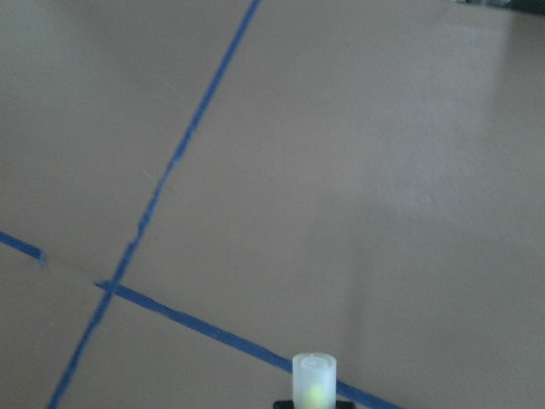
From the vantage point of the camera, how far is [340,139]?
1.364 feet

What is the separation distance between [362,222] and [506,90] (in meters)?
0.19

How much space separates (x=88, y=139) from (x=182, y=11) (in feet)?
0.65

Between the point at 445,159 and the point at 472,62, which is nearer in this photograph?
the point at 445,159

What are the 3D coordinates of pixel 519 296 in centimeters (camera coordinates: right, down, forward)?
(20.0, 7.4, 33.6)

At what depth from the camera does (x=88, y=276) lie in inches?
16.21

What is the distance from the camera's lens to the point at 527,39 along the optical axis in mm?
418

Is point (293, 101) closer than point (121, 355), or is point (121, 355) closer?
point (121, 355)

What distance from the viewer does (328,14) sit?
0.47 meters

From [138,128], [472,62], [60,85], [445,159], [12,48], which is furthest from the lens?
[12,48]

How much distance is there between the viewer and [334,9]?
47.6 centimetres

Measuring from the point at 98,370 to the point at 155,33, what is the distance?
38.4 centimetres

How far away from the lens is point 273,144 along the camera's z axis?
428 mm

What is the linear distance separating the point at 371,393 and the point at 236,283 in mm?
144

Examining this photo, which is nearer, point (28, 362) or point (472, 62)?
point (28, 362)

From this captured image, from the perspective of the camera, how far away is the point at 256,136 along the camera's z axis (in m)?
0.43

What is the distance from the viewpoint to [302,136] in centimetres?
42.5

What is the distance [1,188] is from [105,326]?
0.21 meters

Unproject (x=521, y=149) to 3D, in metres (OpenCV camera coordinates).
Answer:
(0.227, -0.050, 0.379)

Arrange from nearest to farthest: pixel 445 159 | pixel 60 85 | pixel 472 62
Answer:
pixel 445 159, pixel 472 62, pixel 60 85

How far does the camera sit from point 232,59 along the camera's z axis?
1.565ft

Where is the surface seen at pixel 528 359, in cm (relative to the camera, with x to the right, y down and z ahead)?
(19.7, 11.9, 31.9)

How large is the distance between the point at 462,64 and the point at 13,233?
19.67 inches
